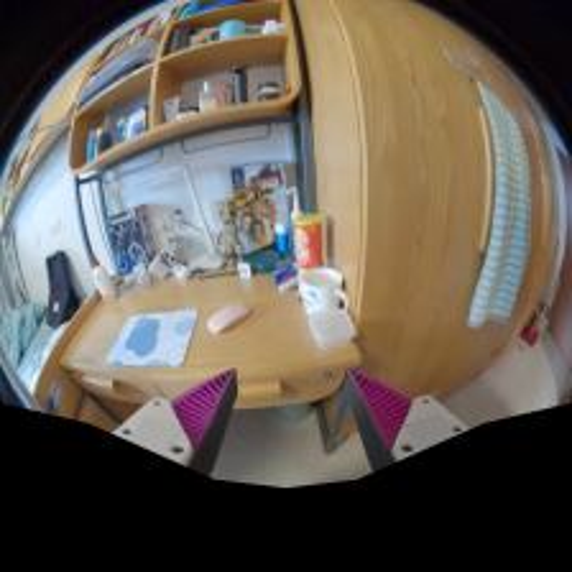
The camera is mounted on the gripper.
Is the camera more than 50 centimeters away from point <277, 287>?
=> Yes
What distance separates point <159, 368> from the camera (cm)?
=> 41.8 centimeters
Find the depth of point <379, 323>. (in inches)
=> 18.7 inches
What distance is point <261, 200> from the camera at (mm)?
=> 780 millimeters
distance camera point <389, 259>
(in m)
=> 0.397 meters
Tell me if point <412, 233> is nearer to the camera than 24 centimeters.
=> No
